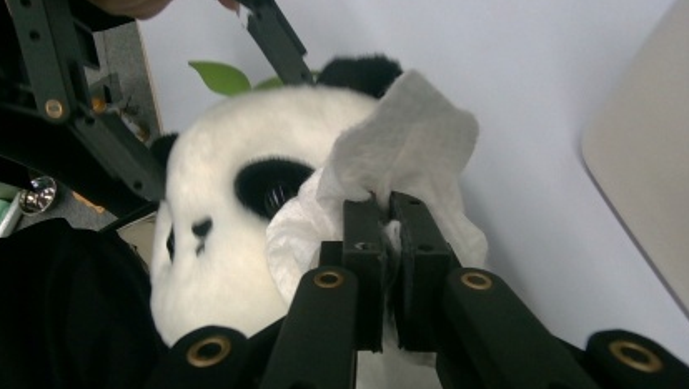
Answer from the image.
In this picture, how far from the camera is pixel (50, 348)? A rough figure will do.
The camera is 29 cm from pixel (50, 348).
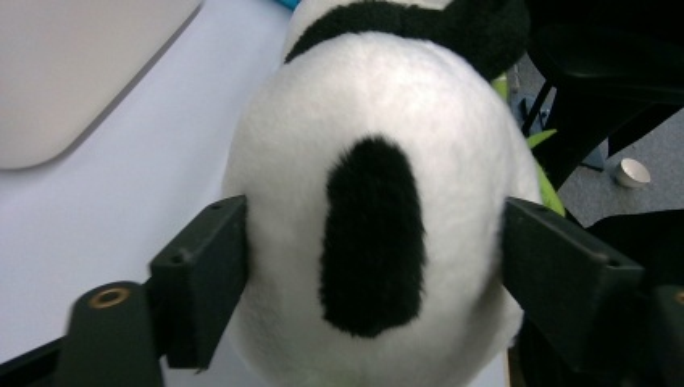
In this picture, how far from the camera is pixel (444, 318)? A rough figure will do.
The camera is 8 cm from pixel (444, 318).
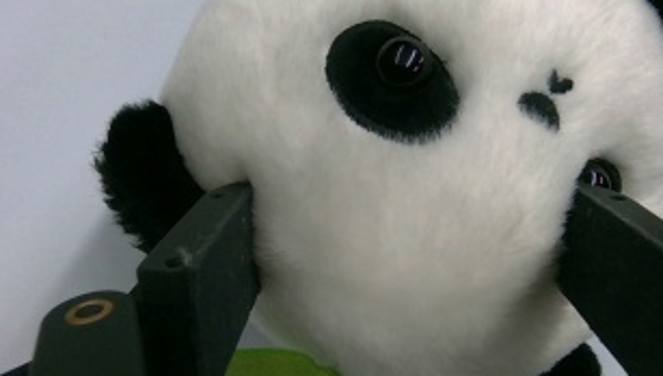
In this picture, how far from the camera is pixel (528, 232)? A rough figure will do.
The camera is 9 cm from pixel (528, 232).
